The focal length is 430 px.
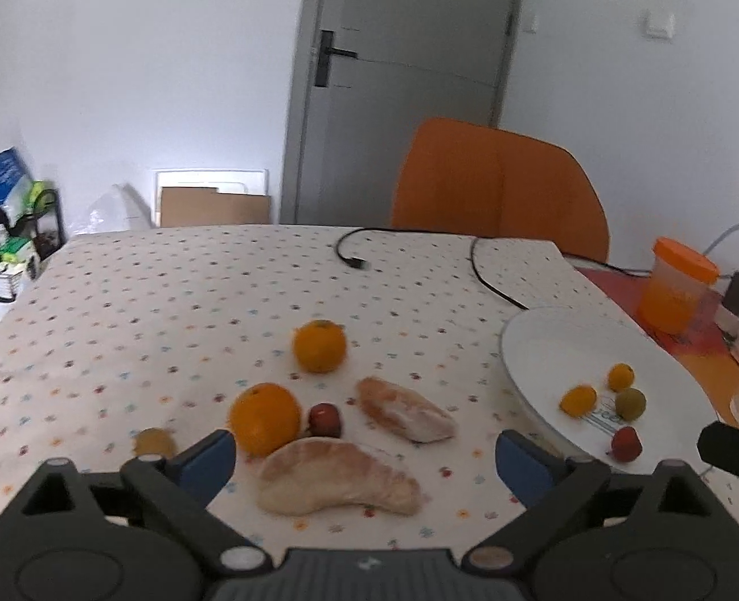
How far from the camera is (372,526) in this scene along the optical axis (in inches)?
7.76

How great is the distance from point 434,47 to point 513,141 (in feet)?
3.240

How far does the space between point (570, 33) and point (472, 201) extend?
1.011 meters

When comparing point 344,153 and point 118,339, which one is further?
point 344,153

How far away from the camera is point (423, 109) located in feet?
5.323

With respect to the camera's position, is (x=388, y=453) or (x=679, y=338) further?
(x=679, y=338)

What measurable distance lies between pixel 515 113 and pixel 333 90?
74.2 cm

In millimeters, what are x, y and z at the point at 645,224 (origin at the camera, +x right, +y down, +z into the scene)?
(754, -223, 974)

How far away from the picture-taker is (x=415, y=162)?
708 mm

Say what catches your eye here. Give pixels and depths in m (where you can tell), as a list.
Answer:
- small red fruit (324, 420): 0.234 m
- small green fruit (155, 442): 0.197 m
- black cable (505, 296)
- orange chair (497, 181): 0.795 m
- plate (543, 340): 0.341 m

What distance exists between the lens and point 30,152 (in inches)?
51.21

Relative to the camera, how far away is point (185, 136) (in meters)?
1.486

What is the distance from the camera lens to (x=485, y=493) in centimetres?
22.4

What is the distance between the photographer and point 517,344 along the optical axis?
317 millimetres

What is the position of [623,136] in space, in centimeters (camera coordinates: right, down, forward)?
(74.2, -49.9, 102.1)

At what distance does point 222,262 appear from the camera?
43.1 cm

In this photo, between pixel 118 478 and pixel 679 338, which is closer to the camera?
pixel 118 478

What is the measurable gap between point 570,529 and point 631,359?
1.142 ft
